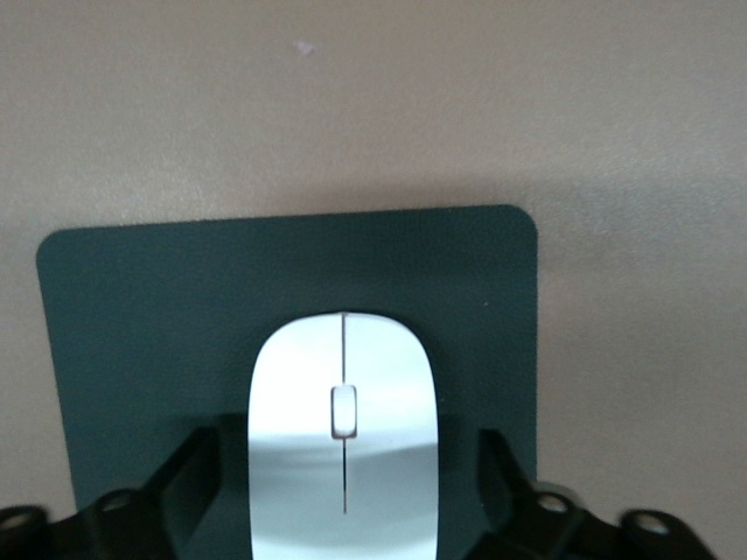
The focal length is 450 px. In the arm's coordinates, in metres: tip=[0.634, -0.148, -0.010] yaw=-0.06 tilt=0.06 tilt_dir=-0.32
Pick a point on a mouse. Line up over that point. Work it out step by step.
Mouse: at (341, 439)
Going straight down, the gripper lands at: (348, 455)
Error right in the picture ≈ -0.001 m
Error up in the picture ≈ 0.020 m
Picture right, in the arm's axes = (cos(yaw), sin(yaw)) = (cos(-0.06), sin(-0.06)) = (0.998, -0.060)
Picture up, in the arm's axes = (-sin(yaw), cos(yaw)) = (0.060, 0.998)
Move = error right × picture right + error up × picture up = -0.001 × (0.998, -0.060) + 0.020 × (0.060, 0.998) = (0.000, 0.020) m
Goal = tip + move = (0.634, -0.148) + (0.000, 0.020) = (0.634, -0.128) m
Length of the move = √(0.000² + 0.020²) = 0.02000 m
Lined up before the move (within 0.02 m)? 0.02000 ≥ 0.02, so no
